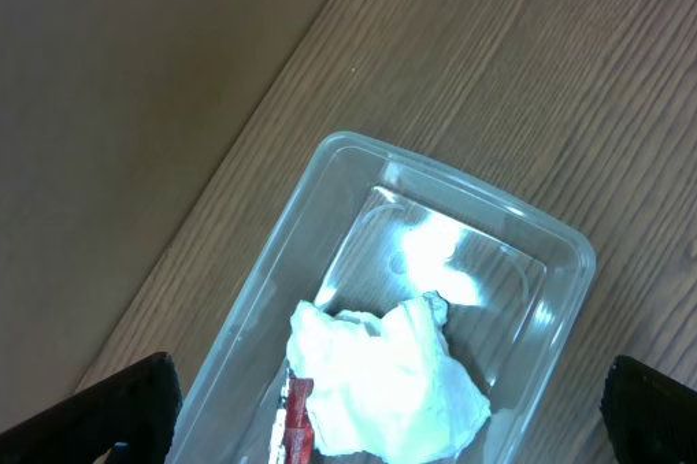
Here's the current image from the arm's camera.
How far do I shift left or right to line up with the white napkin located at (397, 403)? 0.2in to the right
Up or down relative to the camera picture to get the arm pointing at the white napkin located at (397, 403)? down
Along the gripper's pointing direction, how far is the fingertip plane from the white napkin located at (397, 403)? 6.2in
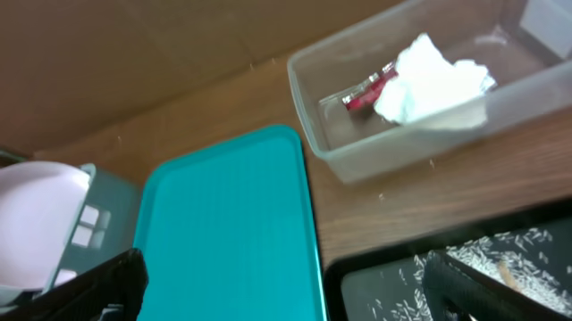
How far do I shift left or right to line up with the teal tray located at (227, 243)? 3.2in to the left
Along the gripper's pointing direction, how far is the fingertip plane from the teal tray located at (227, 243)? 10.1in
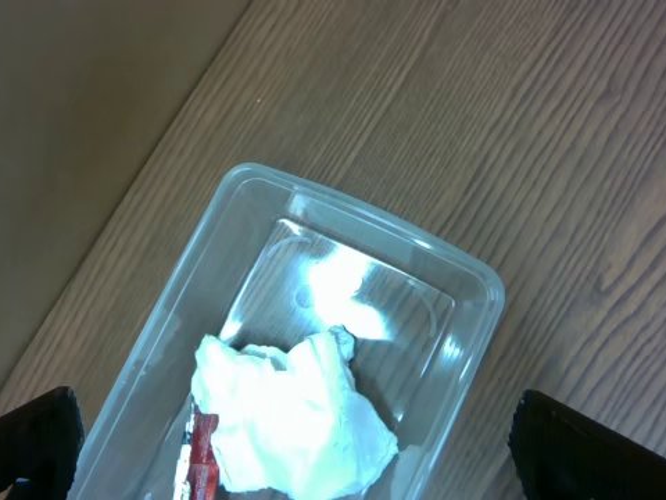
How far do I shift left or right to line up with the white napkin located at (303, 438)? 0.2in to the right
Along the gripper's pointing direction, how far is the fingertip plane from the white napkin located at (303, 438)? 6.2in
